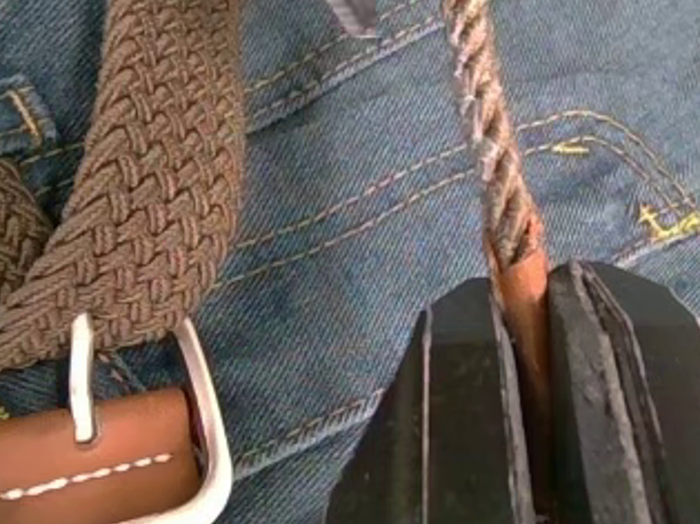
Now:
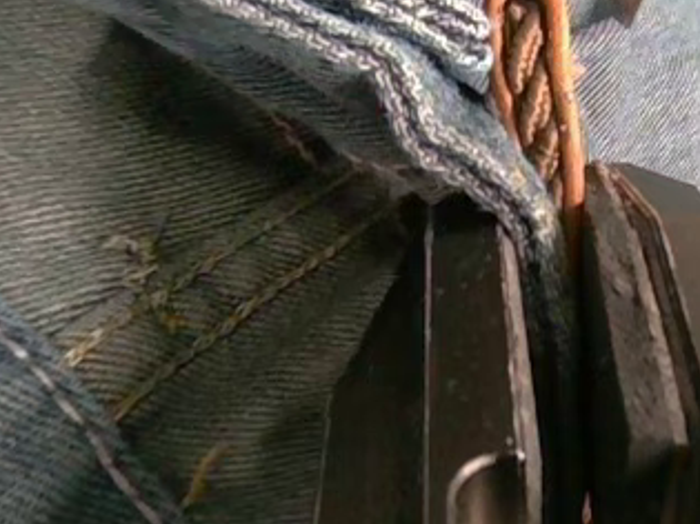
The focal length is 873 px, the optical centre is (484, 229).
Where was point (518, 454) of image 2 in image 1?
on the gripper
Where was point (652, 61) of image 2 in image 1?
hidden
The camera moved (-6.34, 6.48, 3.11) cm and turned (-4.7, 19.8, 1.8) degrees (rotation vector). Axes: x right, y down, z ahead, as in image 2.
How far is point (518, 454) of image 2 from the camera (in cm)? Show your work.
Match in image 1: it moves with the camera, so can't triangulate
Estimated depth: about 5.7 cm
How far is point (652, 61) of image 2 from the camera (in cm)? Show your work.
Match in image 1: hidden, so can't triangulate
Estimated depth: about 16.4 cm
